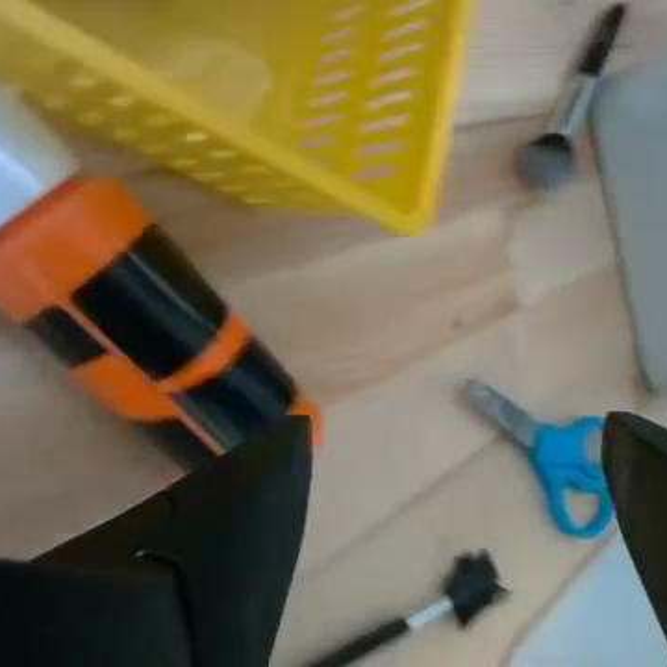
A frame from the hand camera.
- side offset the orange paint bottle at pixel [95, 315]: left 70 millimeters
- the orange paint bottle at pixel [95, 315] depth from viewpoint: 113 millimeters
